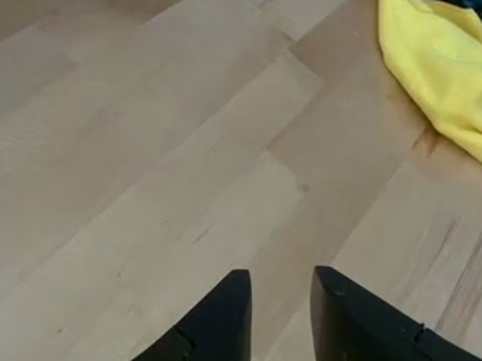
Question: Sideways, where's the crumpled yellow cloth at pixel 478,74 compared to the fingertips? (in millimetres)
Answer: It comes to 220 millimetres to the right.

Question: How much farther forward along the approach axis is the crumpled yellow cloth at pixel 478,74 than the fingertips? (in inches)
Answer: Something like 13.8 inches.

